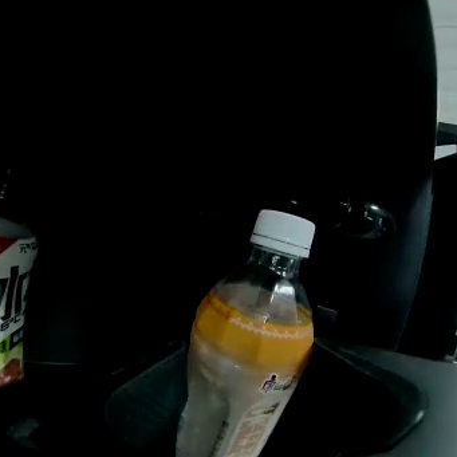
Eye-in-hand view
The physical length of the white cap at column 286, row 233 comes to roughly 2.7 centimeters.
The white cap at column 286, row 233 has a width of 1.7 centimeters.
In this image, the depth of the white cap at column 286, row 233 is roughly 8.7 centimeters.
